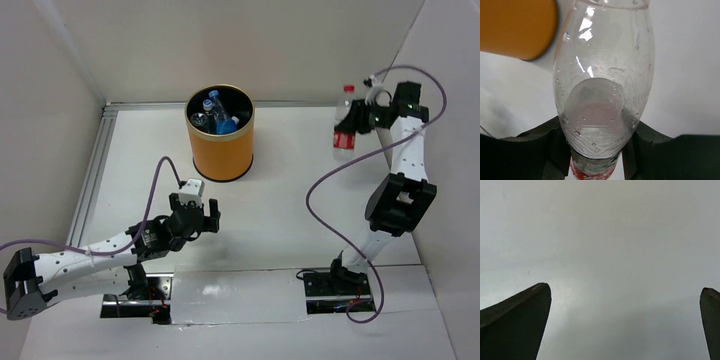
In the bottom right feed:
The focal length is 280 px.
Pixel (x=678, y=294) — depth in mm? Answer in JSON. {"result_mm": 287}
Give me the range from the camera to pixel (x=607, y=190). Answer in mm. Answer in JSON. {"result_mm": 302}
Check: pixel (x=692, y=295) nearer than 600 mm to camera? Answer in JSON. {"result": true}
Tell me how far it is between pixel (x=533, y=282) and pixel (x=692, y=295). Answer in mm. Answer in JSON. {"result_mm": 165}
